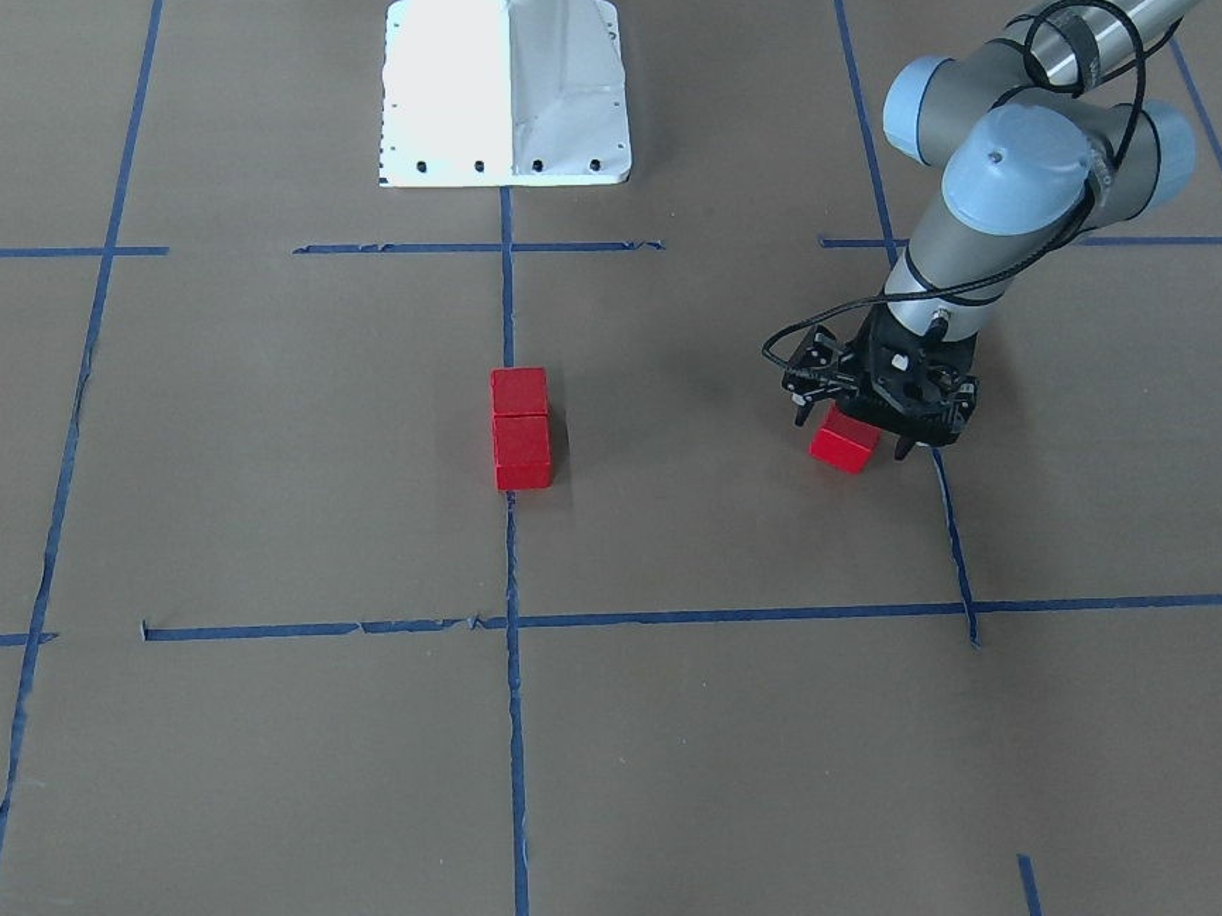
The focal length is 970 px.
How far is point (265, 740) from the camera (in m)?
0.786
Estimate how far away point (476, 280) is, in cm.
97.4
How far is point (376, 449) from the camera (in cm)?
89.3
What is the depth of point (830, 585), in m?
0.862
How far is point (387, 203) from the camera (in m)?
1.013
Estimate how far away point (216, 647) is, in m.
0.813
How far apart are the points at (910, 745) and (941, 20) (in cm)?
86.9
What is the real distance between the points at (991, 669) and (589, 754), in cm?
35.5
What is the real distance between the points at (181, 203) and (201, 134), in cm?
8.9
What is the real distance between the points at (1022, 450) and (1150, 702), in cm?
24.8
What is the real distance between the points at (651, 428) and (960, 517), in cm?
29.5
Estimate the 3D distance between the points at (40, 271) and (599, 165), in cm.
57.3
